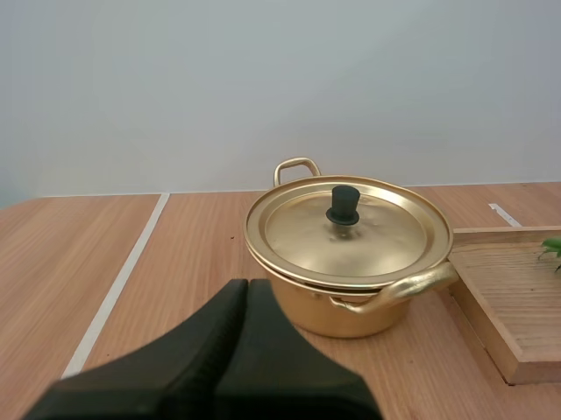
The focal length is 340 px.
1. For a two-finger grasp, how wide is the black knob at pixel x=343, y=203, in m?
0.021 metres
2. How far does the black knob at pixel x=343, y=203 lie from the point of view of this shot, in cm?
27.4 centimetres
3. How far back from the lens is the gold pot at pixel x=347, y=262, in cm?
24.6 centimetres
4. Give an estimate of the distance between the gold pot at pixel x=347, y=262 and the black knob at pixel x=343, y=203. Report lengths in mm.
52 millimetres
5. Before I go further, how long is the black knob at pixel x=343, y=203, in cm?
3.3 centimetres
